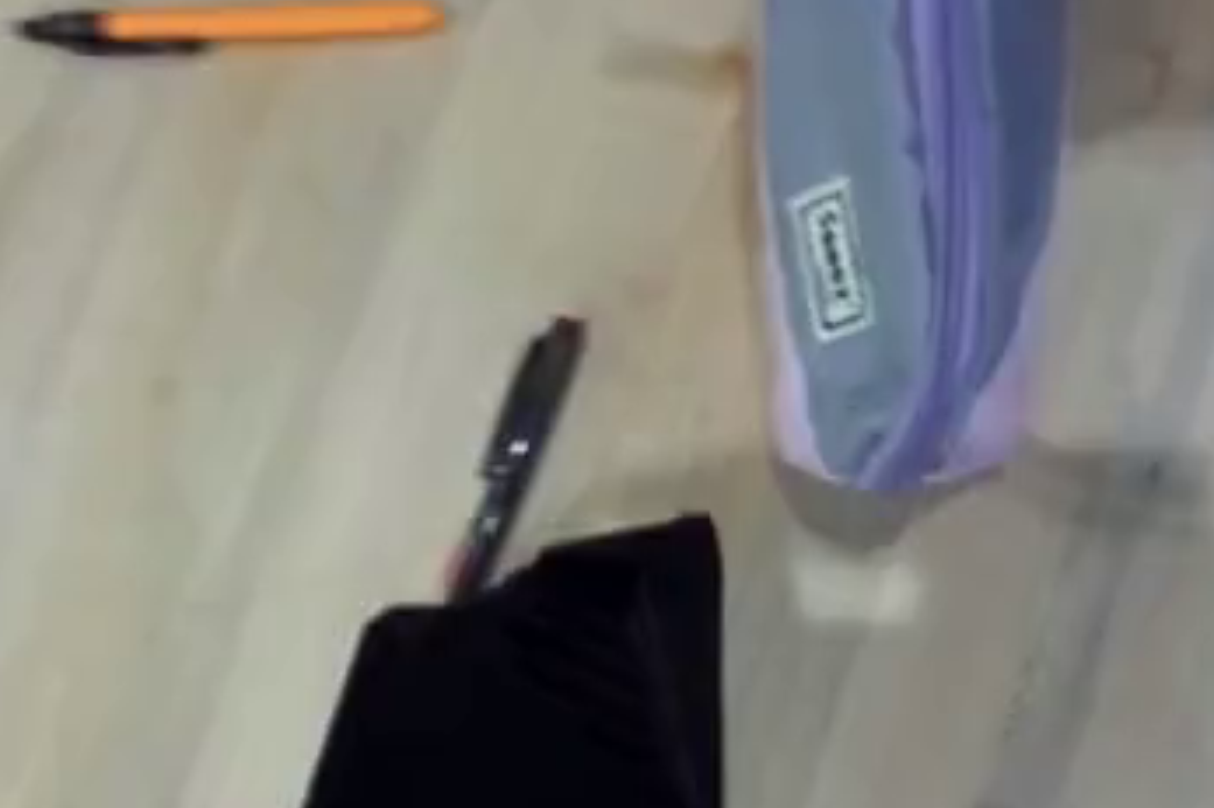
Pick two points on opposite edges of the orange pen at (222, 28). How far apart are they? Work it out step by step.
Actual size ≈ 14.4 cm
Opposite edges: (26, 36), (442, 21)
Apparent size = √((442 - 26)² + (36 - 21)²) = 416 px
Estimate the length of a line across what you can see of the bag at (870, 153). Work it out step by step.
Actual size ≈ 7.9 cm
Opposite edges: (760, 153), (1058, 153)
Apparent size = 1058 - 760 = 298 px
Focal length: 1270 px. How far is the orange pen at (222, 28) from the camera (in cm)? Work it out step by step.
Distance = focal length · actual size / apparent size = 1270 · 14.4 / 416 = 44.0 cm
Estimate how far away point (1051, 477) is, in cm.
37.3
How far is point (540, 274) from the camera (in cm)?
39.9
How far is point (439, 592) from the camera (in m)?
0.394
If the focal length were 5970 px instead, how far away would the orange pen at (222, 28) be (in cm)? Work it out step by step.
Distance = focal length · actual size / apparent size = 5970 · 14.4 / 416 = 206.7 cm
